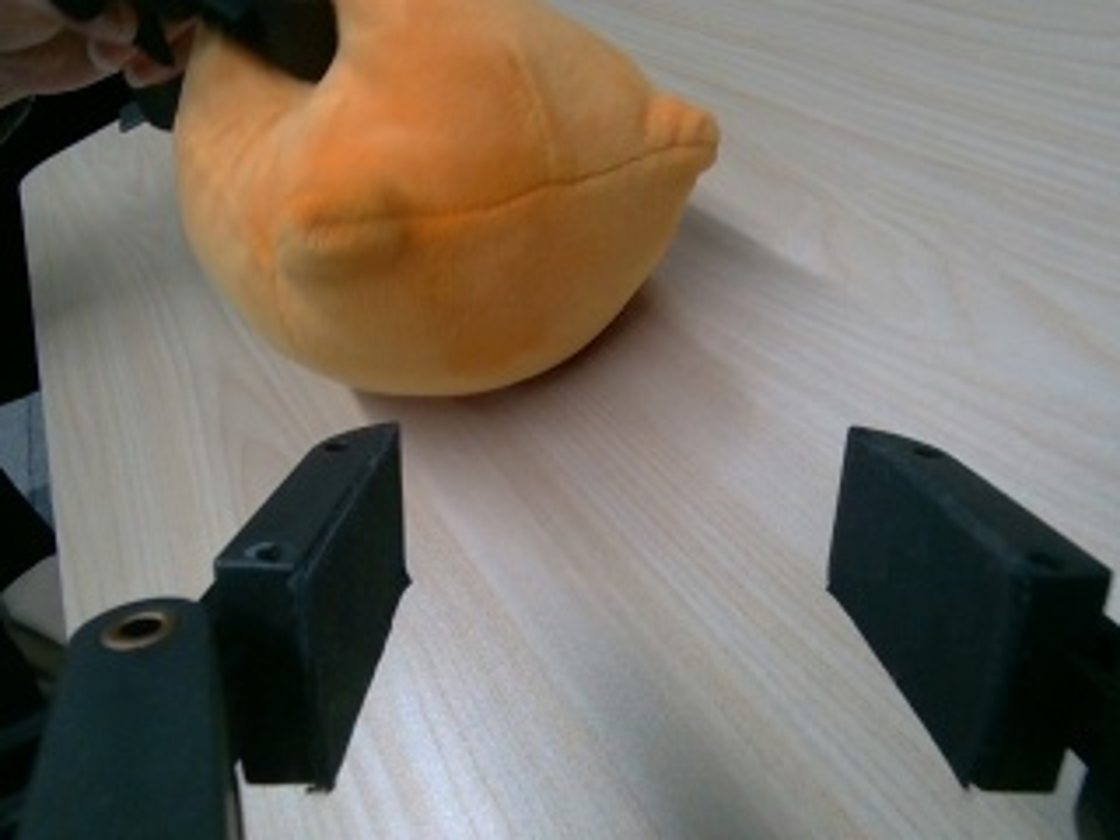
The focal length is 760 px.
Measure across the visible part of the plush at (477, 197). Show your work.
Physical size: about 12.3 cm
Edges: (180, 197), (687, 197)
Apparent size = 687 - 180 = 507 px
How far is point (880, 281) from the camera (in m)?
0.205
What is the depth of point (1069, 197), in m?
0.204
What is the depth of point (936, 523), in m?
0.078
